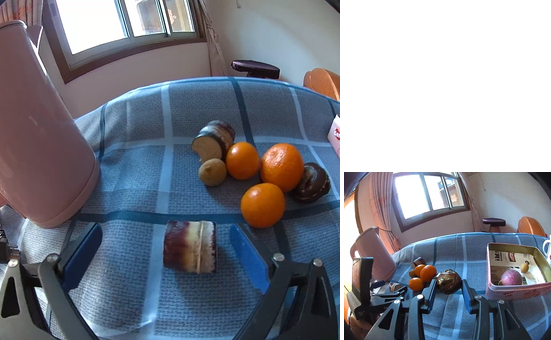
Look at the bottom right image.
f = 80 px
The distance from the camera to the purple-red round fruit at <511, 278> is 10.2 centimetres.
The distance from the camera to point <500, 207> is 143.9 centimetres.
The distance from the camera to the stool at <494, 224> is 142.3 centimetres.
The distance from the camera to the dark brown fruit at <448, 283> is 10.8 centimetres.
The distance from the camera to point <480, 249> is 24.0 centimetres.
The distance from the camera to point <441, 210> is 127.9 centimetres.
